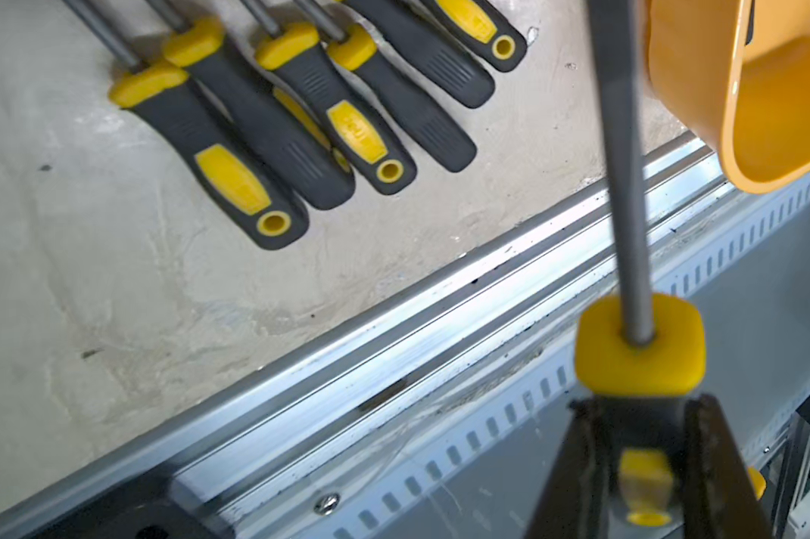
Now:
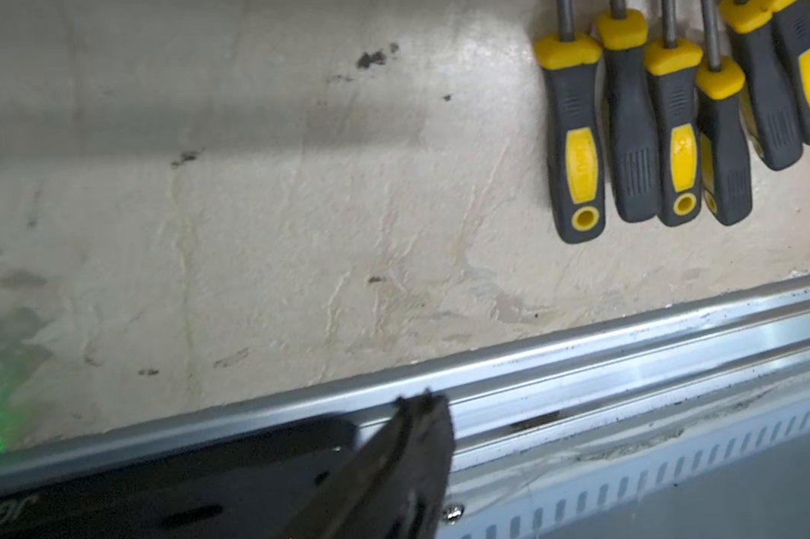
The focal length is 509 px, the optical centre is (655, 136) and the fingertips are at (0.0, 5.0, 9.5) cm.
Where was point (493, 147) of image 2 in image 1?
[142, 192]
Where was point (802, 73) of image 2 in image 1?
[447, 12]
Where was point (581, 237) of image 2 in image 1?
[284, 240]
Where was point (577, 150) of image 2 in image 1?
[217, 167]
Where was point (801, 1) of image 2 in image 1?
out of view
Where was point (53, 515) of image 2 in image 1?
out of view
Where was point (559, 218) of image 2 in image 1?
[249, 232]
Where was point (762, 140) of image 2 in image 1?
[441, 85]
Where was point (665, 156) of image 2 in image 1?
[336, 137]
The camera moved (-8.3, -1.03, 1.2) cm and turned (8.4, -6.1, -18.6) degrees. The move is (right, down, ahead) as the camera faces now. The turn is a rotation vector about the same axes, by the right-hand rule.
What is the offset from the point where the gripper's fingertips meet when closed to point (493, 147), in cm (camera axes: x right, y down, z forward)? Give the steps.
Same point in image 1: (142, 192)
Lens distortion: small
Corrected for the turn = (142, 192) rotated by (-8.4, 6.1, 18.6) degrees = (236, 114)
Shift in x = 236 - 493 = -257 px
Pixels from centre = 236 - 655 = -419 px
Depth = (focal length × move right - pixels from centre × move ahead) / shift = (509 × (-8.3) - (-419) × 1.2) / (-257) = (-4224.7 - (-502.8)) / (-257) = -3721.9 / (-257) = 14.5 cm
Right of the camera = (x - centre x) × depth / focal length = (493 - 655) × 14.5 / 509 = -4.6 cm
Down from the camera = (y - centre y) × depth / focal length = (147 - 136) × 14.5 / 509 = 0.3 cm
Offset = (right, down, depth) - fingertips = (-4.6, 0.3, 14.5) - (0.0, 5.0, 9.5) = (-4.6, -4.7, 5.0) cm
Is that point where the fingertips would close? no
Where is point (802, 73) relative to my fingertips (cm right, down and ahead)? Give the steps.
Same point in image 1: (447, 12)
Lens distortion: small
Corrected for the turn = (447, 12) rotated by (-8.4, 6.1, 18.6) degrees = (547, 43)
Shift in x = 547 - 802 = -255 px
Pixels from centre = 547 - 655 = -108 px
Depth = (focal length × move right - pixels from centre × move ahead) / shift = (509 × (-8.3) - (-108) × 1.2) / (-255) = (-4224.7 - (-129.6)) / (-255) = -4095.1 / (-255) = 16.1 cm
Right of the camera ≈ 4.7 cm
Down from the camera ≈ -1.8 cm
Offset = (right, down, depth) - fingertips = (4.7, -1.8, 16.1) - (0.0, 5.0, 9.5) = (4.7, -6.8, 6.6) cm
Is that point where the fingertips would close? no
